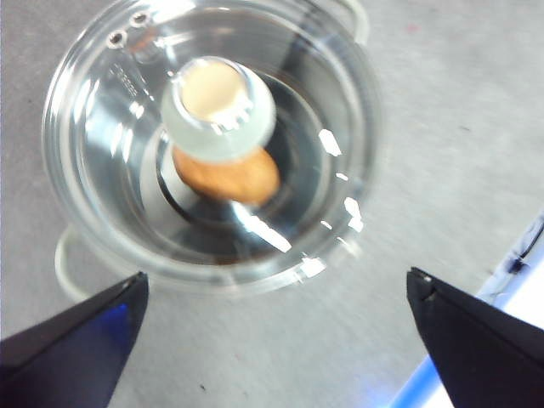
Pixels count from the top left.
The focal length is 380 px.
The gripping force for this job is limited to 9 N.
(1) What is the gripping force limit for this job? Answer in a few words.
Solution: 9 N
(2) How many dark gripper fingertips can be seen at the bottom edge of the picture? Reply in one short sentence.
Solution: There are two dark gripper fingertips.
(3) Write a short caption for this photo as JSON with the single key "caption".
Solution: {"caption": "A shiny metal pot on a grey surface, holding a pale rounded object and an orange-brown one"}
(4) Need depth of pixel (346,313) from the camera. In m, please. Tell me briefly.
Solution: 0.400 metres or so.
(5) How far away does the point seen at (218,105) sit from the point where this was shot in m? Tell me briefly.
Solution: Roughly 0.225 metres from the viewpoint.
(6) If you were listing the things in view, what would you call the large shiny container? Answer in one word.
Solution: Pot
